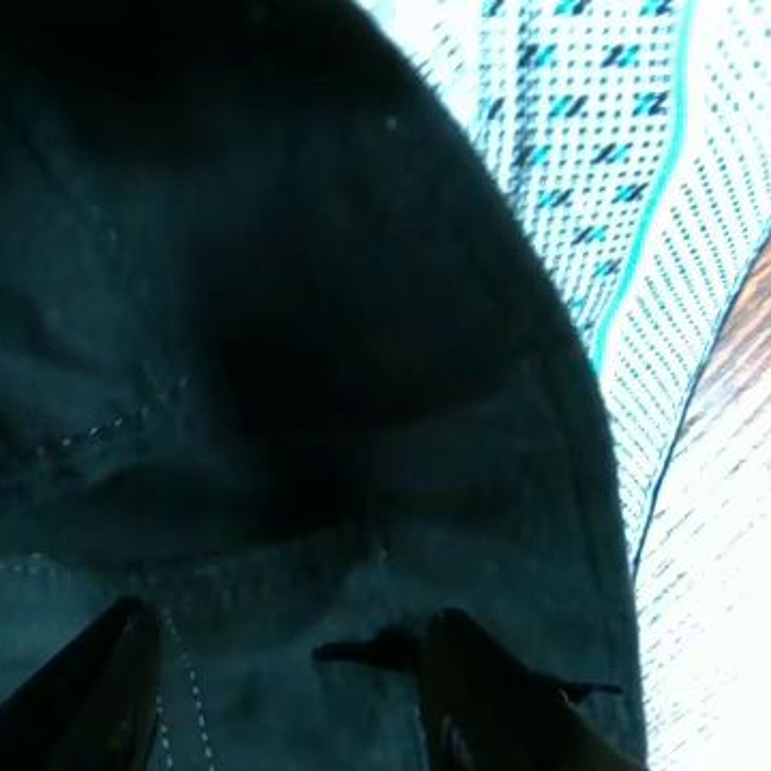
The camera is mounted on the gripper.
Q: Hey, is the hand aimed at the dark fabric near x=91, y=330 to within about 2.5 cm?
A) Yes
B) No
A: B) No
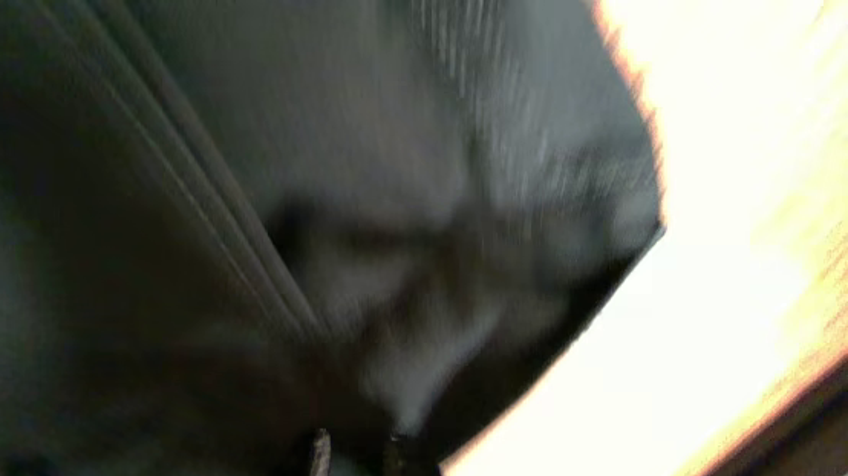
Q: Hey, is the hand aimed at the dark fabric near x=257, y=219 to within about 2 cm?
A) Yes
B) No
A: B) No
